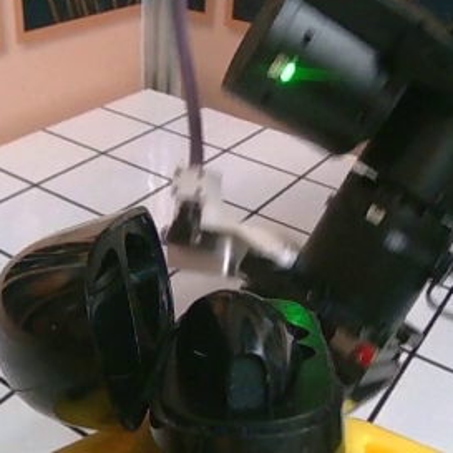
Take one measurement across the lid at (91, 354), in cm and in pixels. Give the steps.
Actual size ~ 2.5 cm
Opposite edges: (63, 231), (108, 427)
Apparent size = sqrt((108 - 63)**2 + (427 - 231)**2) = 201 px
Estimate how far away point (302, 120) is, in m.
0.260
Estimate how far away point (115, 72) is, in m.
0.893
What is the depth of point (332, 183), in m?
0.718
